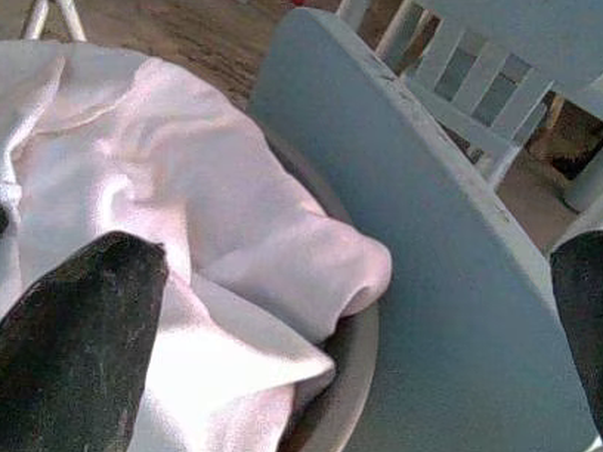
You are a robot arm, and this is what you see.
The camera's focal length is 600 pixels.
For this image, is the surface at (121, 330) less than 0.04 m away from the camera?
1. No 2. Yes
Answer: 1.
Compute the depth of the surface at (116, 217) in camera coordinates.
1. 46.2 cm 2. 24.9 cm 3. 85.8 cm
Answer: 2.
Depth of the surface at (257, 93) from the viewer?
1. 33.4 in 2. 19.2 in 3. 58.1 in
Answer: 2.
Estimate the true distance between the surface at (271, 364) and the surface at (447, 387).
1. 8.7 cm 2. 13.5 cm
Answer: 2.
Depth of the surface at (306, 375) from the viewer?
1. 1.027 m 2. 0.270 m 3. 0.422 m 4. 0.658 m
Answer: 2.
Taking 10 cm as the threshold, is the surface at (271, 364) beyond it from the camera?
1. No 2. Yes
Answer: 2.
